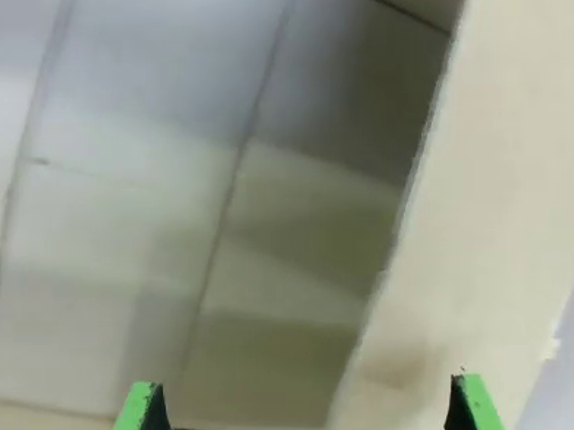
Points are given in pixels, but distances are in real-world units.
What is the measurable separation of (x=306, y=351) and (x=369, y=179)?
9.9 cm

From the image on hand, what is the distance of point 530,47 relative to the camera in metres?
0.139

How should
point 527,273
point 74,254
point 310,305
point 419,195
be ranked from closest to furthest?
point 419,195 < point 527,273 < point 74,254 < point 310,305

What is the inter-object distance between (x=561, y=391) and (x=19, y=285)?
0.399 metres

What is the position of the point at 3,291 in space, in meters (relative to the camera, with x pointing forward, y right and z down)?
(0.225, -0.134, 0.035)

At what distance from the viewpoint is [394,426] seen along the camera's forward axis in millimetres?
149

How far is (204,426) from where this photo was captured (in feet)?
0.889

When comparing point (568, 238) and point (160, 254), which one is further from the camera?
point (160, 254)

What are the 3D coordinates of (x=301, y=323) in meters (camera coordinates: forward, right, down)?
(0.278, 0.008, 0.058)

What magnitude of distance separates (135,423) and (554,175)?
149 millimetres

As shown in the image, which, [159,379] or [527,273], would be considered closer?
[527,273]

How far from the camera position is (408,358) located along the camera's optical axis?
14.2cm

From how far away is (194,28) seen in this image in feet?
0.754

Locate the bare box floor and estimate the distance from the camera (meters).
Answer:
(112, 244), 0.238 meters

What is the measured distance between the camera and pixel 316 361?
0.286 m

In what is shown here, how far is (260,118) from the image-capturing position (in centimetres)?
24.7

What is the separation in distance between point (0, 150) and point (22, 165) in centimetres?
1.2

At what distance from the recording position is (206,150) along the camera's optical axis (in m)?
0.243
